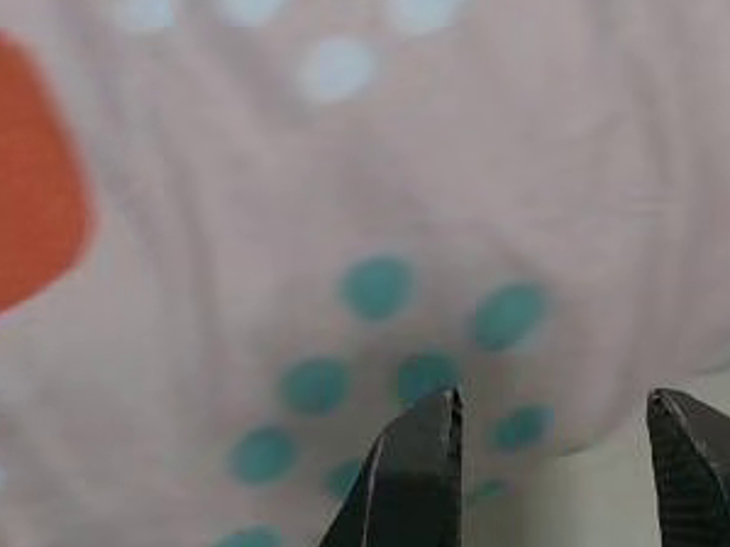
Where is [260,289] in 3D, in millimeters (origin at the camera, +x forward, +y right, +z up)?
(196, -20, -3)

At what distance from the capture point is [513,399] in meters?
0.210

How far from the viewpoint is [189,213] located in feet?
0.635

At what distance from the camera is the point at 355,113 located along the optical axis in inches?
7.58

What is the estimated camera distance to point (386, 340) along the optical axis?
0.658 feet

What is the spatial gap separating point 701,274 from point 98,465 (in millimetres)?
130

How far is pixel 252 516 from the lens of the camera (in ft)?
0.682

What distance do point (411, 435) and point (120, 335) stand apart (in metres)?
0.109

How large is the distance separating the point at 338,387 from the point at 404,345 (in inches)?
0.62

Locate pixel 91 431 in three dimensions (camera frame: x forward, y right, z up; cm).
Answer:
(19.7, -5.2, -3.0)

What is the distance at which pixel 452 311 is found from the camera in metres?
0.200

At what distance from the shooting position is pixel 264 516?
0.685 ft

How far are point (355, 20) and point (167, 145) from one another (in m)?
0.043

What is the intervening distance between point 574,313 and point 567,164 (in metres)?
0.032

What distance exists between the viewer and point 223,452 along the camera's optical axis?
20.2cm

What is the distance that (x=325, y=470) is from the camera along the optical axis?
0.682 ft

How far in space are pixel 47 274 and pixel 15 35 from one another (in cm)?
4.7

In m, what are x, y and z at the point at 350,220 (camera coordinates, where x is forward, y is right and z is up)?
(0.195, -0.002, 0.011)
